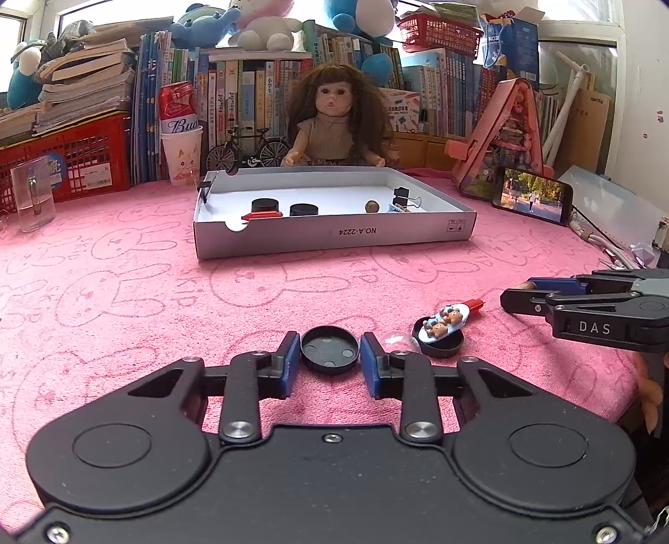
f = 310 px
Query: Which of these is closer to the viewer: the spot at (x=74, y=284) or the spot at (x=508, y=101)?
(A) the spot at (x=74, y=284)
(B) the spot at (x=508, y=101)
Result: A
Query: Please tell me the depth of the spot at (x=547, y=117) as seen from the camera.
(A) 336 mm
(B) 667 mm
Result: B
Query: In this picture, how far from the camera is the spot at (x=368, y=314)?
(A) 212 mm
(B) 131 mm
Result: A
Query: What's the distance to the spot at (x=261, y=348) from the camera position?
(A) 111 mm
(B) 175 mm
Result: B
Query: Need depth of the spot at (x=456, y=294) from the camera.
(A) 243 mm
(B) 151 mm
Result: A
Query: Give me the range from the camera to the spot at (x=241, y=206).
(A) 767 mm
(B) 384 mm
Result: B
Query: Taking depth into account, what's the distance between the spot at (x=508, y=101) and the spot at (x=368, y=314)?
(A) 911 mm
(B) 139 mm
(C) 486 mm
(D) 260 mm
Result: C
